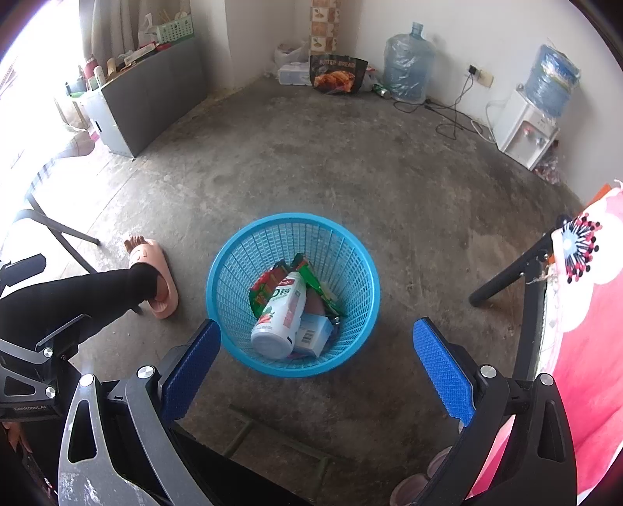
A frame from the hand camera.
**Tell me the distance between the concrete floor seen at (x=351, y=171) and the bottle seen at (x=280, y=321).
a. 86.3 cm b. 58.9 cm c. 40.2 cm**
b. 58.9 cm

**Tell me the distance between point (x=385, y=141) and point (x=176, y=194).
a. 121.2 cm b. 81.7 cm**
b. 81.7 cm

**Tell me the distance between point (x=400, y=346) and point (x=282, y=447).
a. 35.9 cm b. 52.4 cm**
a. 35.9 cm

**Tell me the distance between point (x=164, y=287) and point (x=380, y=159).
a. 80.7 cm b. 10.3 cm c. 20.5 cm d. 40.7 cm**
a. 80.7 cm

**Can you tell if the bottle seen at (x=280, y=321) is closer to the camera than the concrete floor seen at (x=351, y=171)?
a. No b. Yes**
b. Yes

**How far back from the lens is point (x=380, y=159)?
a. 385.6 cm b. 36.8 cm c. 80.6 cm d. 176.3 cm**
c. 80.6 cm

